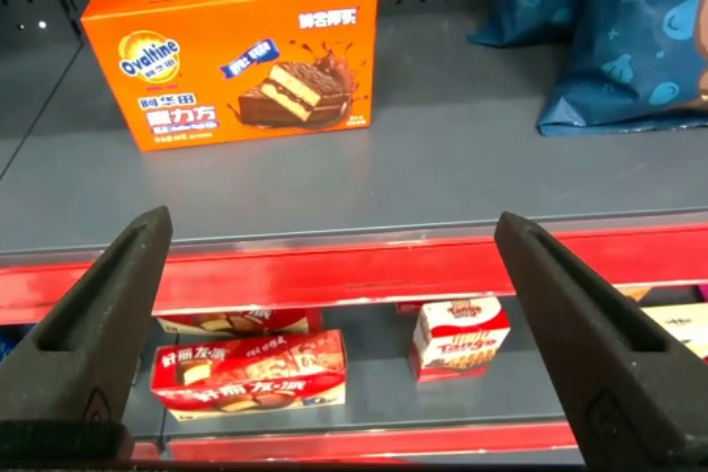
Q1. Could you tell me how long the red box near (248, 374) is in the real world?
a) 24cm b) 11cm c) 2cm d) 5cm
A1. a

Q2. Camera-to-red box near (248, 374) range?
a) 53cm b) 31cm
A2. a

Q3. What's the z-distance of the small white box near (459, 333) from the camera?
a) 89cm b) 151cm c) 53cm d) 255cm
A3. c

